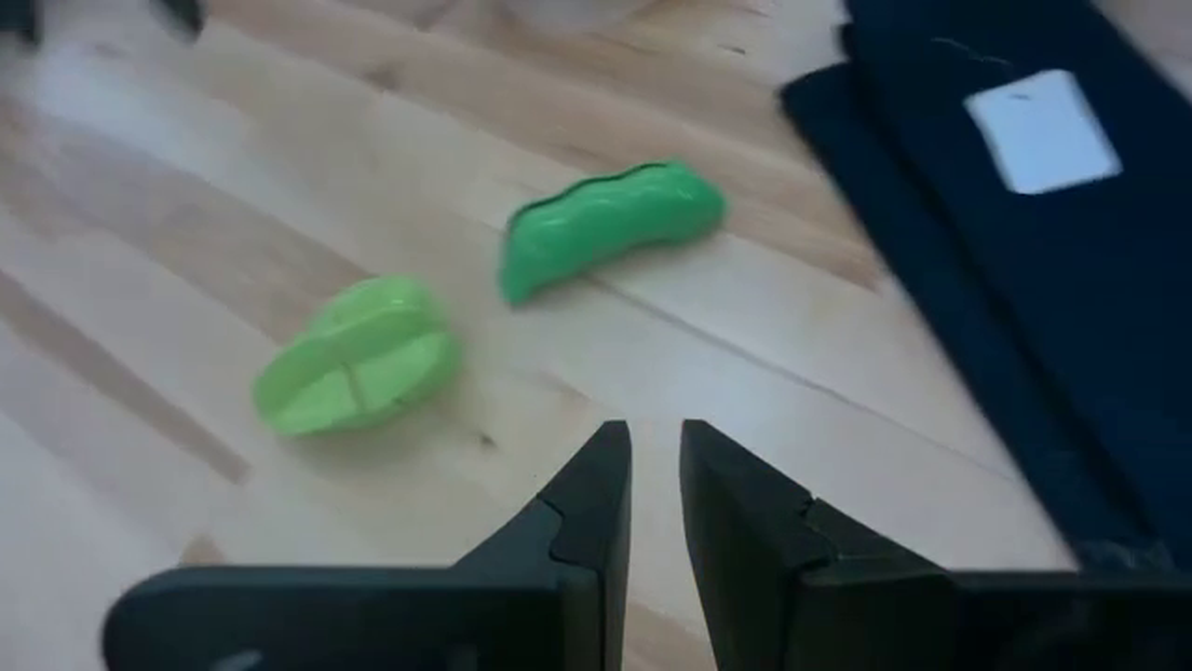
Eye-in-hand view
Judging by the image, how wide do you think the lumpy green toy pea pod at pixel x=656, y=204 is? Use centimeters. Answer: 3.1
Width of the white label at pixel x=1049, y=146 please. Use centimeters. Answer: 4.2
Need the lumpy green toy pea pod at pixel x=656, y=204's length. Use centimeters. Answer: 8.4
